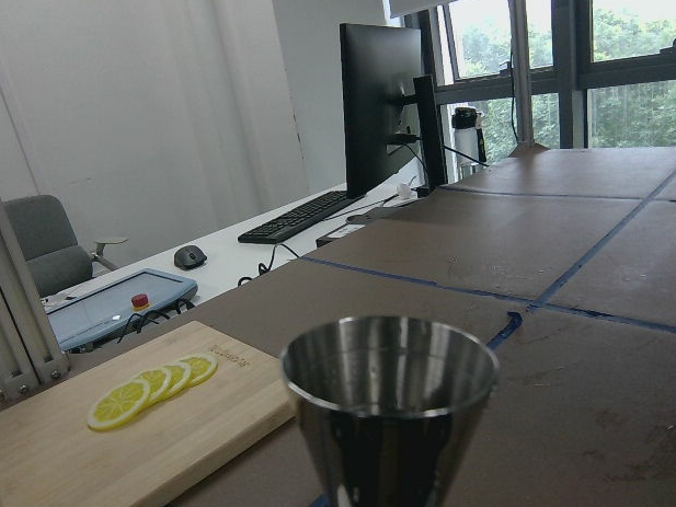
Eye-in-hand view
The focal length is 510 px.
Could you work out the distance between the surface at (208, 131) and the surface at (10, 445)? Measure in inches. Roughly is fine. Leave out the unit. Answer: 97
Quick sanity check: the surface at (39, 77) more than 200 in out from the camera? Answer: no
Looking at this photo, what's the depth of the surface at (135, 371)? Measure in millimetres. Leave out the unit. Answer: 526
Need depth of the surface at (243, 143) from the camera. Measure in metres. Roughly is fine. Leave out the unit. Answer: 2.63
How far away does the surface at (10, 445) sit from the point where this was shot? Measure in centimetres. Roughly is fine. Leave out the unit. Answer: 44
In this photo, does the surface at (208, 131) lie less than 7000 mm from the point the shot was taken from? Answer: yes
